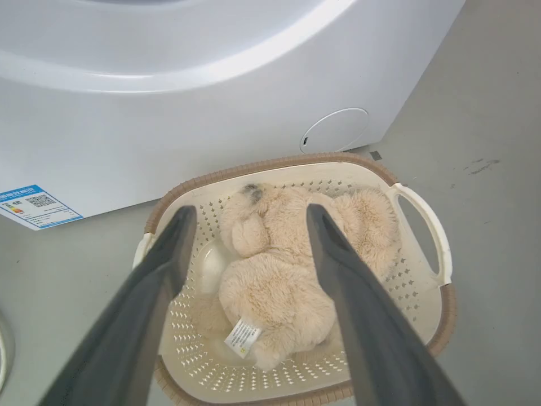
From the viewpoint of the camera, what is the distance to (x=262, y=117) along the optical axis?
348mm

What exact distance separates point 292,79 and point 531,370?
505mm

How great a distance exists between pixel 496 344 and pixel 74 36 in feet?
2.022

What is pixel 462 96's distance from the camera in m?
0.603

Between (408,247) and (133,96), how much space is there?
0.334 meters

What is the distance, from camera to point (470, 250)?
45.1 cm

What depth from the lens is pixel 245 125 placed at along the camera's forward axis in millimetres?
351

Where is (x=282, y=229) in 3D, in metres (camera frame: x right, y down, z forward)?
(0.013, 0.031, 0.325)

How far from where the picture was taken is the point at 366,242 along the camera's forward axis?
1.102ft

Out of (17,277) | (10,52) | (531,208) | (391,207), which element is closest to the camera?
(10,52)

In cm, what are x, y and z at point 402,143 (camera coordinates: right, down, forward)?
(25.7, -11.6, 54.3)

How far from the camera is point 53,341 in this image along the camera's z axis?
1.238 ft

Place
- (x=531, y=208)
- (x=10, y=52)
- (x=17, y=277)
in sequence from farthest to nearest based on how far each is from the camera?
1. (x=531, y=208)
2. (x=17, y=277)
3. (x=10, y=52)

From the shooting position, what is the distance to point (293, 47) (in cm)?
27.1

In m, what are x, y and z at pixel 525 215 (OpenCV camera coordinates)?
(0.442, 0.021, 0.479)

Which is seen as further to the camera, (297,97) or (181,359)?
(297,97)

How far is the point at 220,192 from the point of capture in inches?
13.56

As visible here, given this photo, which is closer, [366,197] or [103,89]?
[103,89]

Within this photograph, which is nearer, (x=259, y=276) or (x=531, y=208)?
(x=259, y=276)

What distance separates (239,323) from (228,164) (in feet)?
0.733

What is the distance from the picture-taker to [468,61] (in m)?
0.653

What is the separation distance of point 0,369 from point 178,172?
375 mm

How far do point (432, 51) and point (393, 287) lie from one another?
0.966ft
